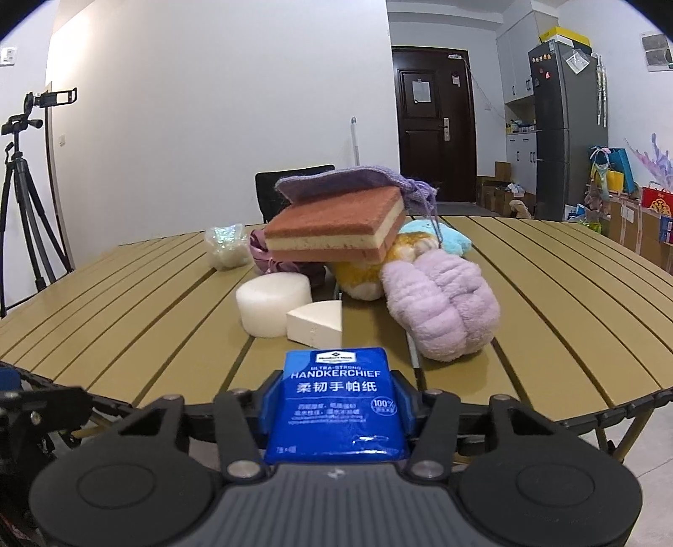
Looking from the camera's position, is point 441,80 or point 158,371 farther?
point 441,80

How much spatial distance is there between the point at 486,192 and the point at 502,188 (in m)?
0.216

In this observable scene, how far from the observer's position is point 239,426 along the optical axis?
0.239 ft

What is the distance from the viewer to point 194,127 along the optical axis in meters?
1.554

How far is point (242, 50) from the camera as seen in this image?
52.39 inches

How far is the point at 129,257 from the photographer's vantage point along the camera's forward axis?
0.547m

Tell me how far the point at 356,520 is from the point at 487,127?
437.0 cm

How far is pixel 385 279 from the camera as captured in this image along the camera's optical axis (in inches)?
8.13

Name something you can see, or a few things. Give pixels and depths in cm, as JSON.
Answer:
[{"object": "blue handkerchief tissue pack", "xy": [341, 404], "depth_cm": 10.7}, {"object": "slatted table", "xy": [568, 303], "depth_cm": 23.5}]

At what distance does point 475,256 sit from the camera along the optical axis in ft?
1.175

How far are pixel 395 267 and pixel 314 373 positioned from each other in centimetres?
10.9

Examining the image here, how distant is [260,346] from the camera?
0.715ft

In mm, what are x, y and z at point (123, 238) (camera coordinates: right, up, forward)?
(-1604, 494, 1905)

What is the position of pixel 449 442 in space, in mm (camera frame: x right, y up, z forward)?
(26, -32, 65)

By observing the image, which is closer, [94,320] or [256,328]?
[256,328]

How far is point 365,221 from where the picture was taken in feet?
0.647

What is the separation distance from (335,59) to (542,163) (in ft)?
6.773

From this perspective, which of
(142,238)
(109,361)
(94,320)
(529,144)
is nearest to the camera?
(109,361)
